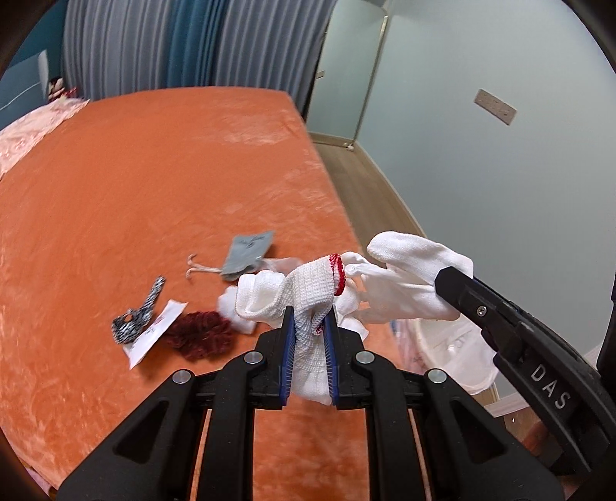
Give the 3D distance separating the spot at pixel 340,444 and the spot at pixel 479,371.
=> I'd say 31.5 cm.
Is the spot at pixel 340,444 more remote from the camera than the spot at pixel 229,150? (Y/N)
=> N
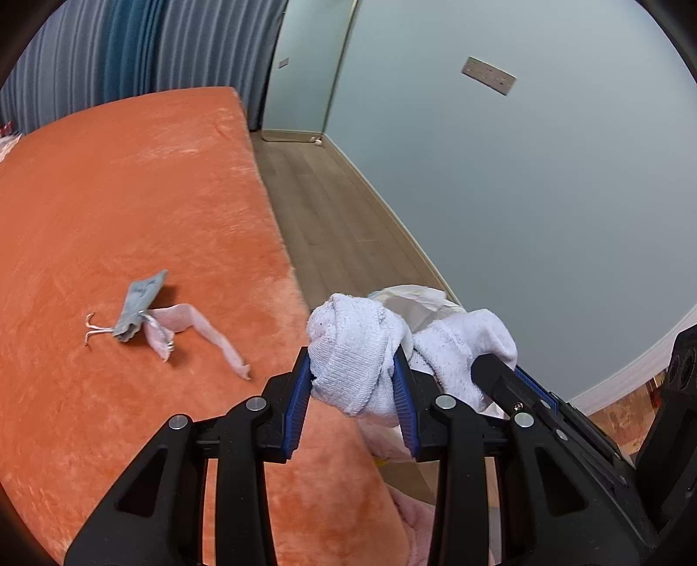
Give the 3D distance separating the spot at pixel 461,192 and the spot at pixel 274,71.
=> I'd say 148.4 cm.
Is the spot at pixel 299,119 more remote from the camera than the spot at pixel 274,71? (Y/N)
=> Y
